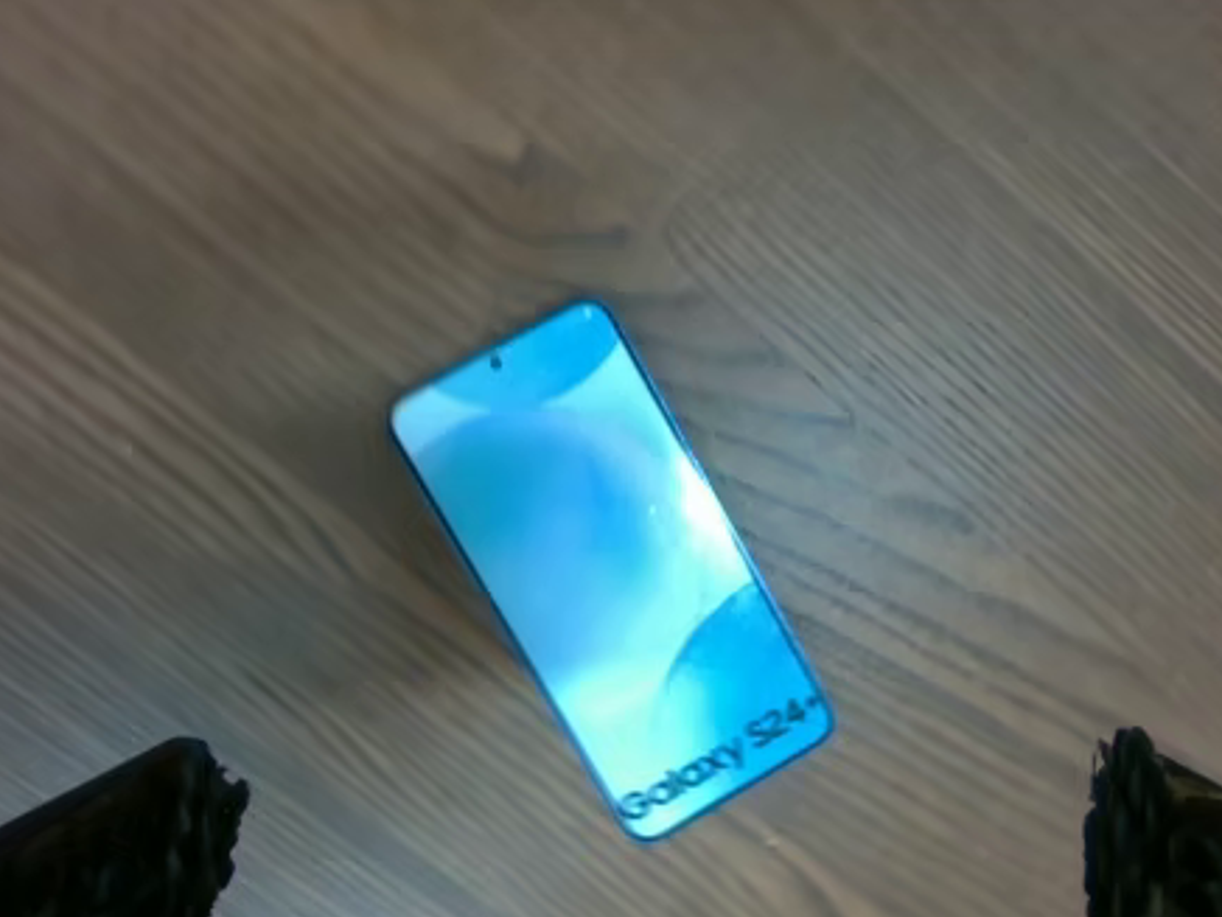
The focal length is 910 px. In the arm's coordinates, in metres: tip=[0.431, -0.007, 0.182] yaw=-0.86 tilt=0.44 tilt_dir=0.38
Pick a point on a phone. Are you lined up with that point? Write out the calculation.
Phone: pixel (542, 444)
Going straight down, the gripper lands at: (576, 555)
Error right in the image ≈ -0.011 m
Error up in the image ≈ 0.033 m
Image right, in the arm's axes = (cos(yaw), sin(yaw)) = (cos(-0.86), sin(-0.86)) = (0.652, -0.758)
Image up, in the arm's axes = (-sin(yaw), cos(yaw)) = (0.758, 0.652)
Move = error right × image right + error up × image up = -0.011 × (0.652, -0.758) + 0.033 × (0.758, 0.652) = (0.018, 0.030) m
Goal = tip + move = (0.431, -0.007) + (0.018, 0.030) = (0.449, 0.023) m
Length of the move = √(0.018² + 0.030²) = 0.035 m
Lined up (within 0.02 m)? 0.035 ≥ 0.02, so no
